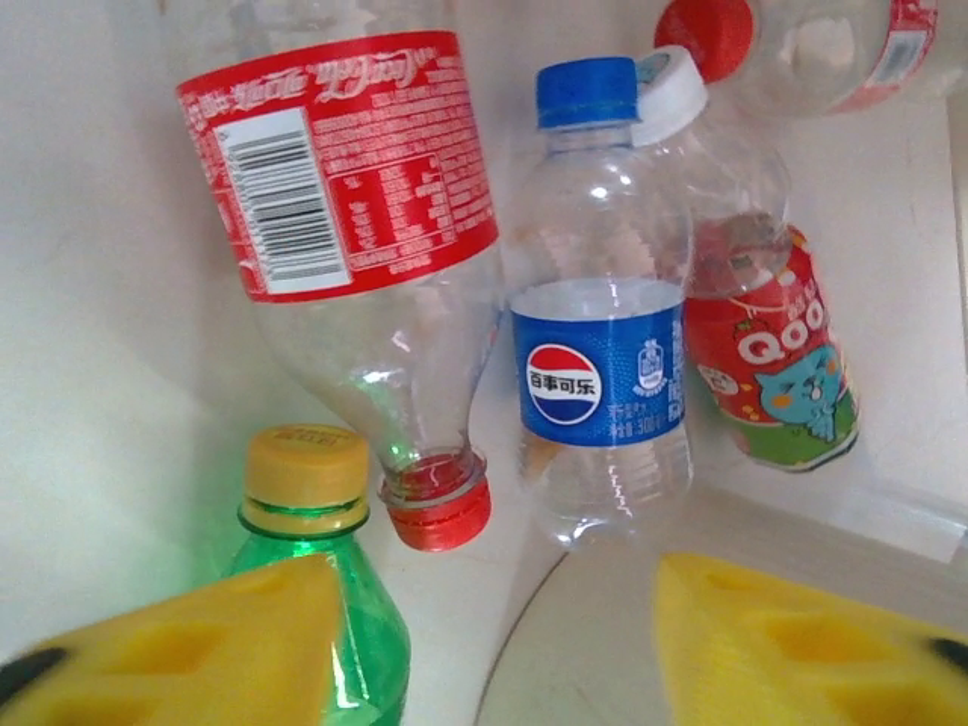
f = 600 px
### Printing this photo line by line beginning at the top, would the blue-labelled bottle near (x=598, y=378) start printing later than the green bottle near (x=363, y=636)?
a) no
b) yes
a)

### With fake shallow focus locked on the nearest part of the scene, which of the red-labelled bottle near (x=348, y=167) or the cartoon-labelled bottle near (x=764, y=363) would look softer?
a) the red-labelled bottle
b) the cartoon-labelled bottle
b)

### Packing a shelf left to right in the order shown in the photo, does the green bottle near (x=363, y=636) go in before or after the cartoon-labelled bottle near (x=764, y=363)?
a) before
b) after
a)

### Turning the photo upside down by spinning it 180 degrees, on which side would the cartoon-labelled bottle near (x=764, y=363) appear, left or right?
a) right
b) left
b)

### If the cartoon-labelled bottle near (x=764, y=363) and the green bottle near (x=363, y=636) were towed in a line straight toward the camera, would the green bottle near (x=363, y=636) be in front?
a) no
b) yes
b)

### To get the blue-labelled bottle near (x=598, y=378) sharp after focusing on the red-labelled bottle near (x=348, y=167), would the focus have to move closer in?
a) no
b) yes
a)

